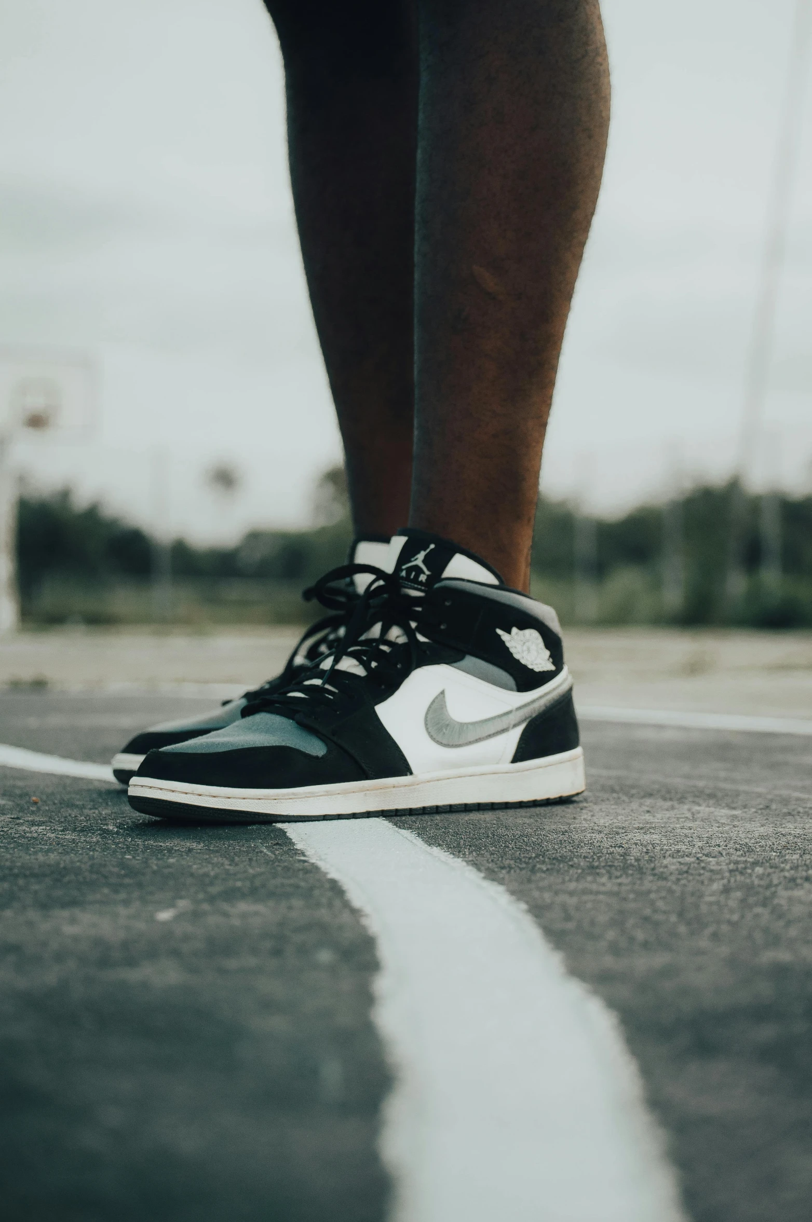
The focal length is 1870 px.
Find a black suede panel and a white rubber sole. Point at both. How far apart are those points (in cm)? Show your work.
Black suede panel: pixel (253, 768), depth ≈ 118.4 cm
White rubber sole: pixel (368, 794), depth ≈ 122.5 cm
Difference across the image ≈ 7.5 cm
Depth difference = 122.5 - 118.4 = 4.1 cm
Distance = sqrt(difference across the image^2 + depth difference^2) = sqrt(7.5^2 + 4.1^2) = 8.5 cm
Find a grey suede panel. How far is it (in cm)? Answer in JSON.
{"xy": [253, 737], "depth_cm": 121.2}
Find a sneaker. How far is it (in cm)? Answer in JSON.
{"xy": [394, 710], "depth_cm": 125.6}
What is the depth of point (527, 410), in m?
1.333
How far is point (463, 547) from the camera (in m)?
1.318
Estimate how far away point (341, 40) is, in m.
1.535
